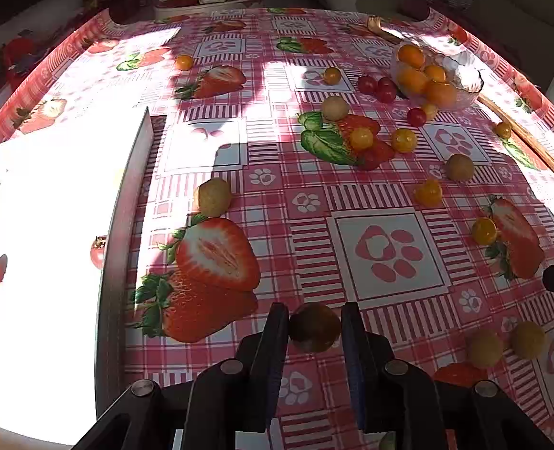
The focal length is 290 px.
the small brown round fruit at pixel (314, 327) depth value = 4.3 inches
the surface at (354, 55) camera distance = 15.1 inches
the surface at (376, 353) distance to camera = 3.2 inches
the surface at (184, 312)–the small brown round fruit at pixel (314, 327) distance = 3.4 inches
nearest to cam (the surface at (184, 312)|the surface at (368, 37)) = the surface at (184, 312)
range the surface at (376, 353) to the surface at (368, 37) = 21.8 inches
